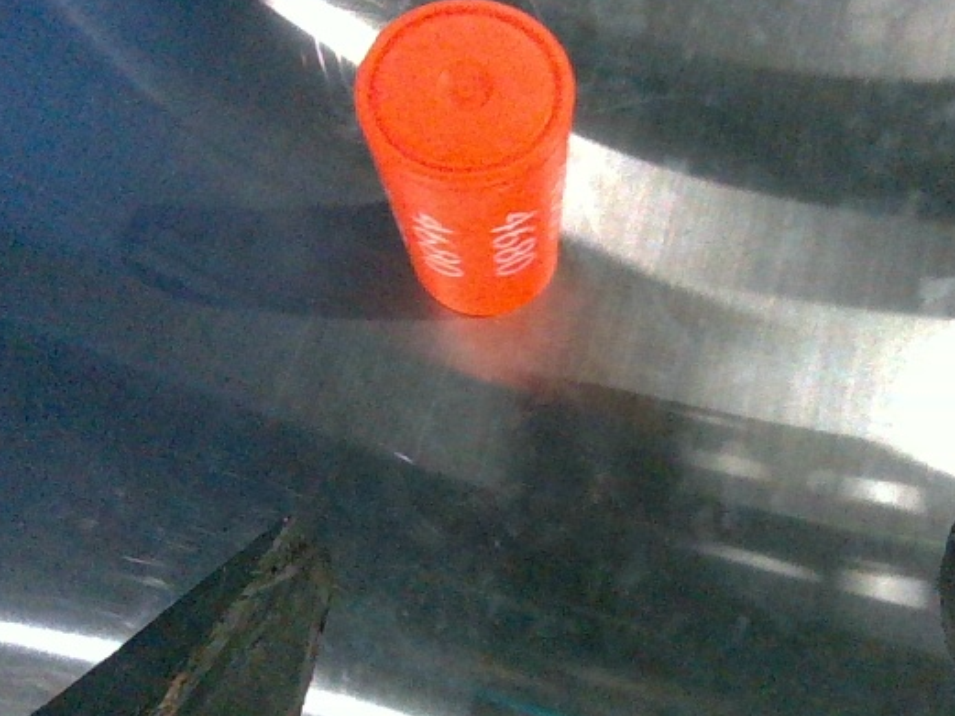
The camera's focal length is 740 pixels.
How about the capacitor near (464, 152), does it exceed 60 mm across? No.
